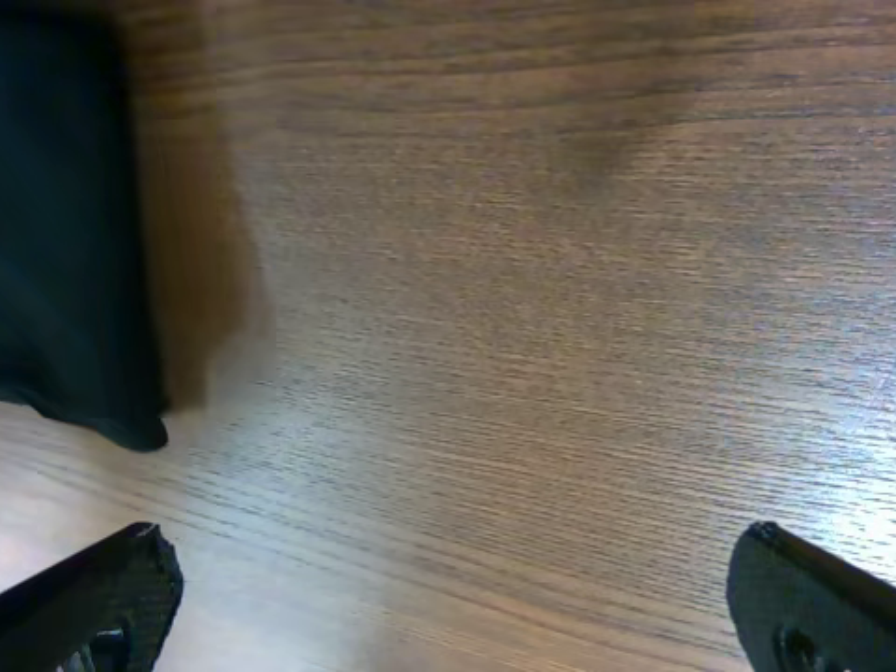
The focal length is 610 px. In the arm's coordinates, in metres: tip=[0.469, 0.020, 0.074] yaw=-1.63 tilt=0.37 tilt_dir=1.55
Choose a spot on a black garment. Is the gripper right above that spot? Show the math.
Black garment: pixel (4, 305)
Going straight down, the gripper lands at: (561, 342)
Error right in the picture ≈ -0.214 m
Error up in the picture ≈ -0.019 m (as if seen from straight overhead; perspective puts the point's pixel above the landing spot)
Picture right, in the arm's axes = (cos(yaw), sin(yaw)) = (cos(-1.63), sin(-1.63)) = (-0.059, -0.998)
Picture up, in the arm's axes = (-sin(yaw), cos(yaw)) = (0.998, -0.059)
Move = error right × picture right + error up × picture up = -0.214 × (-0.059, -0.998) + (-0.019) × (0.998, -0.059) = (-0.006, 0.215) m
New position = tip + move = (0.469, 0.020) + (-0.006, 0.215) = (0.463, 0.235) m
Length of the move = √((-0.006)² + 0.215²) = 0.215 m
Lined up (within 0.02 m)? 0.215 ≥ 0.02, so no
